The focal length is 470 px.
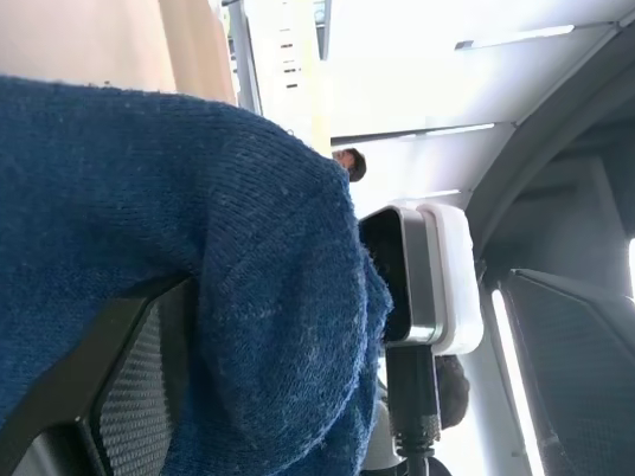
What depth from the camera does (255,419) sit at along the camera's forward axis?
8.7cm

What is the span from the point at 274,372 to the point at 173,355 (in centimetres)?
1.9

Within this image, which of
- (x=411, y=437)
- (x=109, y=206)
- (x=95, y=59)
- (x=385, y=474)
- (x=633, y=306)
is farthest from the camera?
(x=385, y=474)

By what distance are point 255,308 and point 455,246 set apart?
72mm

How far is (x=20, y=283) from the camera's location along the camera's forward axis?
0.10 meters

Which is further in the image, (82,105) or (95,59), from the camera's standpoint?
(95,59)

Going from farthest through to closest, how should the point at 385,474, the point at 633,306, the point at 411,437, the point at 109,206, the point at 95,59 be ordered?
the point at 385,474
the point at 95,59
the point at 411,437
the point at 109,206
the point at 633,306

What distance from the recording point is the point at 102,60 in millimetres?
195

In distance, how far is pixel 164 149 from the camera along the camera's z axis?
0.10 metres

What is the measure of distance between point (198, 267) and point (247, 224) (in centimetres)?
1.6

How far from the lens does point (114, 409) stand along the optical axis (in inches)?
2.38

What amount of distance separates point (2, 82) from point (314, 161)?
69 mm

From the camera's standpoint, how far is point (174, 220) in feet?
0.32

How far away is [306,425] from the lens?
0.09 m

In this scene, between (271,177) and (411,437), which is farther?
(411,437)

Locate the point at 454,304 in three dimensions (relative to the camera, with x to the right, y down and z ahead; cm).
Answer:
(3.9, 1.9, 13.3)

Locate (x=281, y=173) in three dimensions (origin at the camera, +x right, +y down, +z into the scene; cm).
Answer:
(-0.7, -1.2, 9.1)

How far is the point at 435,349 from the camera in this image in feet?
0.45

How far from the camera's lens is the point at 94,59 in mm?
188

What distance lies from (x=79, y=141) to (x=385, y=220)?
8.6 cm

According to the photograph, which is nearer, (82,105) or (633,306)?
(633,306)

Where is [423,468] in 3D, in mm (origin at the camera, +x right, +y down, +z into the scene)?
(32, 69, 138)
